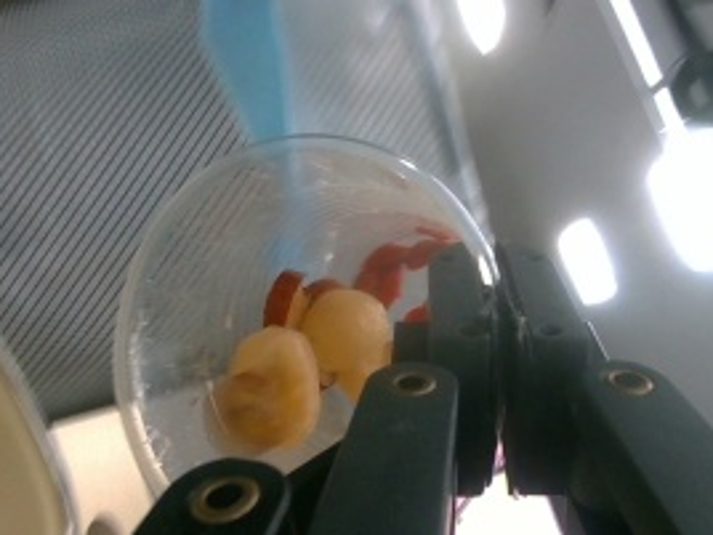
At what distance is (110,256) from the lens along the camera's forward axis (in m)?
0.229

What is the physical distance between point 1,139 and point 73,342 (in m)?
0.080

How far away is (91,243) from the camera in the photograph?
0.741 ft

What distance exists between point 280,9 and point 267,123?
0.035 metres

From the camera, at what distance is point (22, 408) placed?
16.0cm

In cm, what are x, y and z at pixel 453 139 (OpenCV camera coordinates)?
(3.5, -4.6, 20.4)

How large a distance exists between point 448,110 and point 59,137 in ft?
0.450

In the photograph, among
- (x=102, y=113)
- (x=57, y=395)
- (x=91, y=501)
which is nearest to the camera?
(x=102, y=113)

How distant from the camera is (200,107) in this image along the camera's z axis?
21.2 cm

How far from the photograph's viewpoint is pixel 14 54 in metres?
0.224

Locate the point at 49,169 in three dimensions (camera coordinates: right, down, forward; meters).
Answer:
(-0.107, -0.035, 0.217)

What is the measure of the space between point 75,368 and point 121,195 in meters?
0.081

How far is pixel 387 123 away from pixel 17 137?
0.130 meters

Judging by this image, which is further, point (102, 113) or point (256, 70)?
point (102, 113)

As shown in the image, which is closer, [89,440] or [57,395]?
[57,395]

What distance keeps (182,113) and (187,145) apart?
11 millimetres

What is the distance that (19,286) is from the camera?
229 mm

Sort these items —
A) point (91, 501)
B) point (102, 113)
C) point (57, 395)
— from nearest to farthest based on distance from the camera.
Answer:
point (102, 113) < point (57, 395) < point (91, 501)

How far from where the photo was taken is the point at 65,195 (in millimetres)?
219

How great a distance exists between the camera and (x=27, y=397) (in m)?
0.161

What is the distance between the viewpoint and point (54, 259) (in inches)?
8.92

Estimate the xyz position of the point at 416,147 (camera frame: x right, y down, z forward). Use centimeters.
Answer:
(2.2, -4.2, 20.3)

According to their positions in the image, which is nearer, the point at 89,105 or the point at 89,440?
the point at 89,105
